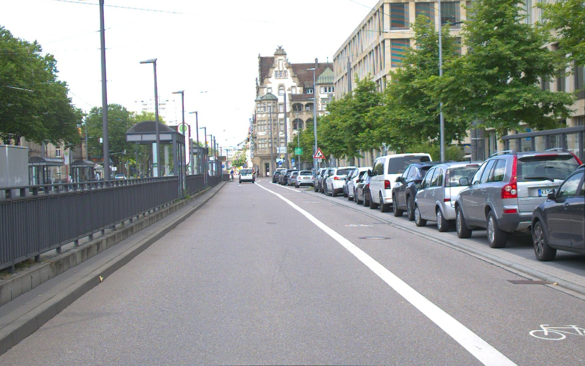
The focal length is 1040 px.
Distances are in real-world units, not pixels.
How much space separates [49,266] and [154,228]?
11886mm

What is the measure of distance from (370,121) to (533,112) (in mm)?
37407

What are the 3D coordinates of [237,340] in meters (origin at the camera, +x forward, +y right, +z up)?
(8.78, -0.45, -1.35)

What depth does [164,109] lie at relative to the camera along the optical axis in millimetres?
32979

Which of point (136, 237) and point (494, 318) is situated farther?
point (136, 237)

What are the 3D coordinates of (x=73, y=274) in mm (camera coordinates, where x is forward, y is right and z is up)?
(13446, -2795, -1212)

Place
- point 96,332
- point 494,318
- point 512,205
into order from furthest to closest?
1. point 512,205
2. point 494,318
3. point 96,332

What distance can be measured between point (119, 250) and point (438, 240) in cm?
773

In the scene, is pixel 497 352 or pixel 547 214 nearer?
pixel 497 352

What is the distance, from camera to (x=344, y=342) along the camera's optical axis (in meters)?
8.80

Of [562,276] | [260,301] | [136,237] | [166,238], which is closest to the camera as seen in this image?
[260,301]

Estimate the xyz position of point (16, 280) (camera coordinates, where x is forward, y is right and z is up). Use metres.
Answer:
(10.75, -2.82, -1.03)

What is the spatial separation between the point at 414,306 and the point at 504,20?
92.5 feet

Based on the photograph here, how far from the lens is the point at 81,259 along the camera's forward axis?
47.8ft

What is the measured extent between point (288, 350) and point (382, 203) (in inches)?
1184

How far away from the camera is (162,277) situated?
14.4 m

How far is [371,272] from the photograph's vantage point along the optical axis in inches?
597

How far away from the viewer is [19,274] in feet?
36.5

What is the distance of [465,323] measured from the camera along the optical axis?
391 inches

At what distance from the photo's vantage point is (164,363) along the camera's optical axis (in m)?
7.67

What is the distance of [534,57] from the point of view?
37.3 meters

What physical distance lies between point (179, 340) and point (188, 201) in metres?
29.6
